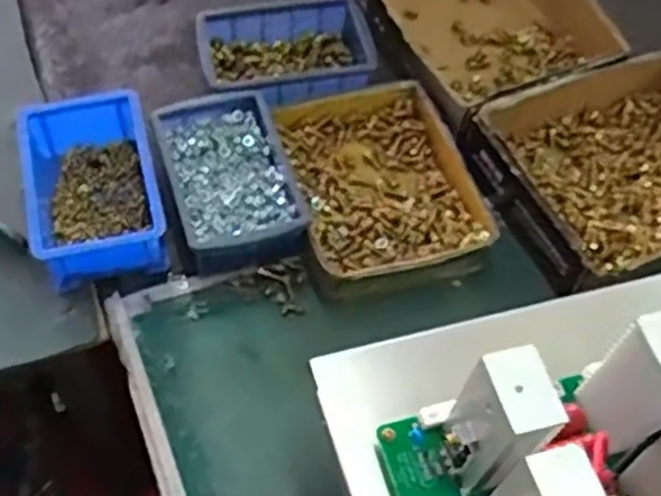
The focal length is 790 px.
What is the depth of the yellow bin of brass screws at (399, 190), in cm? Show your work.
Edge pixels: (364, 88), (414, 286)
True span ≈ 16.6 cm
Apparent span = √((414 - 364)² + (286 - 88)²) = 204 px
Depth = focal length × true span / apparent span = 790 × 16.6 / 204 = 64.3 cm
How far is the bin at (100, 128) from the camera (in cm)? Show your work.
Edge pixels: (72, 98), (105, 276)
True span ≈ 14.4 cm
Apparent span = √((105 - 72)² + (276 - 98)²) = 181 px
Depth = focal length × true span / apparent span = 790 × 14.4 / 181 = 62.9 cm
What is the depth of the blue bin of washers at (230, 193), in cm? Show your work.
Edge pixels: (207, 95), (257, 261)
True span ≈ 14.0 cm
Apparent span = √((257 - 207)² + (261 - 95)²) = 173 px
Depth = focal length × true span / apparent span = 790 × 14.0 / 173 = 63.9 cm
